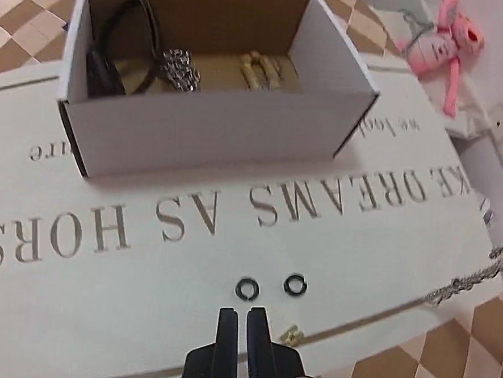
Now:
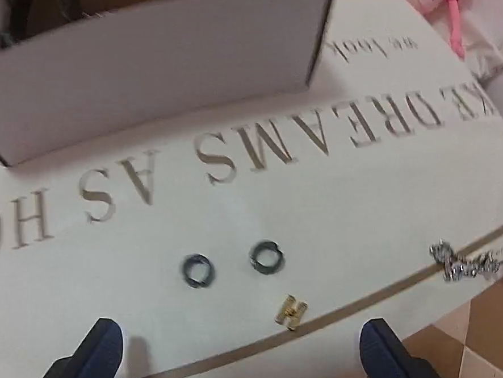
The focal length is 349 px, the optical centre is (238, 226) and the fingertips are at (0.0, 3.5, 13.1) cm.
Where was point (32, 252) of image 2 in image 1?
[111, 257]
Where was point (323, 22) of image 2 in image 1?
[359, 120]
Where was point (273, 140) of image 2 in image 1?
[305, 197]
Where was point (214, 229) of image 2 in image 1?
[260, 260]
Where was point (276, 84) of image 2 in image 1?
[311, 154]
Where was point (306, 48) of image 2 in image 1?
[343, 133]
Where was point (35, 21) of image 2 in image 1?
[111, 41]
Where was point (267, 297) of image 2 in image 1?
[292, 313]
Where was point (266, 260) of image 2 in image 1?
[294, 287]
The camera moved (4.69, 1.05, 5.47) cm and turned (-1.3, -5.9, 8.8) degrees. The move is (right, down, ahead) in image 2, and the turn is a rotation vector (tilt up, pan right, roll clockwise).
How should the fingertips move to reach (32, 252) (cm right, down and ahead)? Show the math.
Same point in image 1: (111, 257)
Lens distortion: too large to triangulate
Estimated depth ~ 14.3 cm
Right of the camera ~ -9.7 cm
Down from the camera ~ 1.2 cm
Offset = (right, down, depth) - fingertips = (-9.7, 1.2, 14.3) - (0.0, 3.5, 13.1) = (-9.7, -2.3, 1.2) cm
Would closing now pinch that exact spot? no
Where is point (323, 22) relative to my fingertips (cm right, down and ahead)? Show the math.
Same point in image 1: (359, 120)
Lens distortion: too large to triangulate
Estimated depth ~ 14.3 cm
Right of the camera ~ 4.0 cm
Down from the camera ~ -9.8 cm
Offset = (right, down, depth) - fingertips = (4.0, -9.8, 14.3) - (0.0, 3.5, 13.1) = (4.0, -13.3, 1.2) cm
Would closing now pinch that exact spot? no
